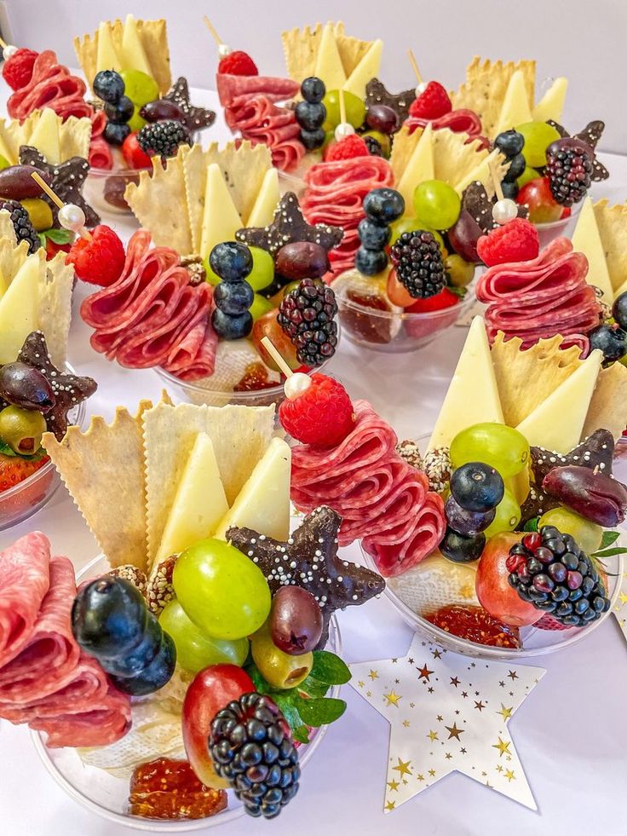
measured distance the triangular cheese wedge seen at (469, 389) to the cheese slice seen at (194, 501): 10.1 cm
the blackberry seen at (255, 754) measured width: 1.9 cm
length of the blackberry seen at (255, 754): 2.9 cm
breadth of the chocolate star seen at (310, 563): 4.4 cm
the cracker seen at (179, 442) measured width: 4.4 cm
